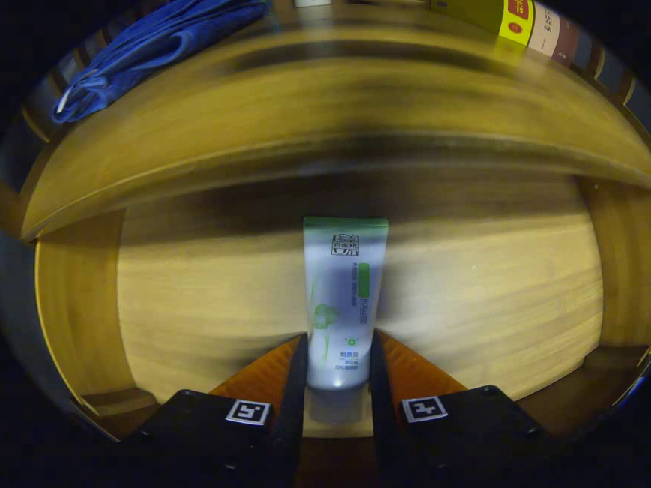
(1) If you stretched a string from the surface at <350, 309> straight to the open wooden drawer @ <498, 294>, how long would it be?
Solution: Approximately 12.0 centimeters.
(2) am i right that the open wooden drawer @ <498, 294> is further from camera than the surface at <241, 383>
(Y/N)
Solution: Y.
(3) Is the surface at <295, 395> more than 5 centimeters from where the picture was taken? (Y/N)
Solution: Y.
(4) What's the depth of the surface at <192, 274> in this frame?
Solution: Approximately 16.8 centimeters.
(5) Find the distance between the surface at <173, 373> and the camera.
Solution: Approximately 16.4 centimeters.
